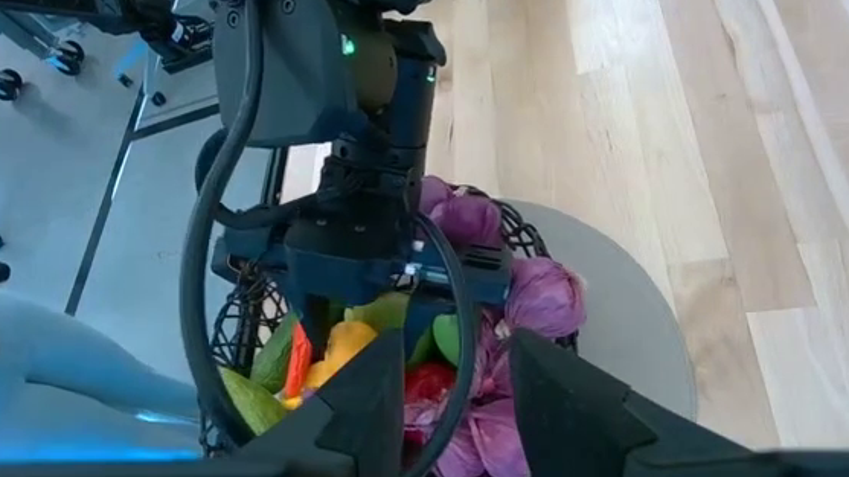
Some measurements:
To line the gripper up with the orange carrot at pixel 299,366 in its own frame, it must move one hundred seventy millimetres down.
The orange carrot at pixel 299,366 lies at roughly four hundred twenty millimetres from the camera.
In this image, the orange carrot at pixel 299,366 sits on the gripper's left.
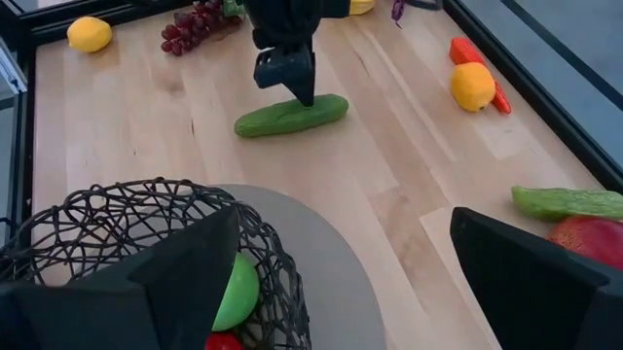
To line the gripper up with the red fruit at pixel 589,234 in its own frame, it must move one hundred thirteen millimetres down.
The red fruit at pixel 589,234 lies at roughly three hundred thirteen millimetres from the camera.
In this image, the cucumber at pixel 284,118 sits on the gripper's left.
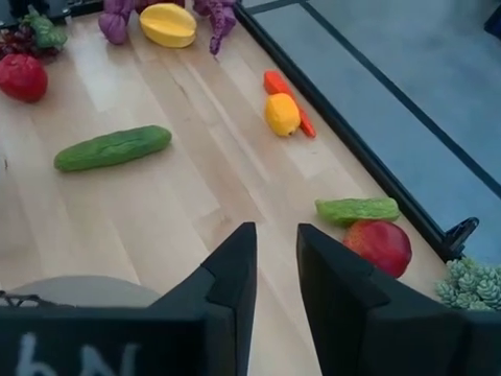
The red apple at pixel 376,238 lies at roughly four hundred eleven millimetres from the camera.
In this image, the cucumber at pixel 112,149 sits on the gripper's left.
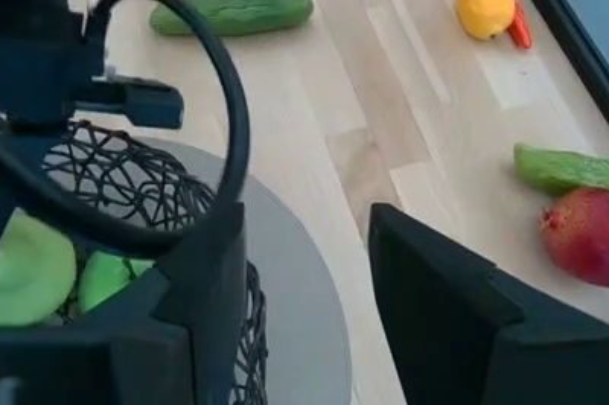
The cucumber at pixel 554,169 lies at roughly four hundred thirty-three millimetres from the camera.
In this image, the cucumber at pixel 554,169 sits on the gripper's right.
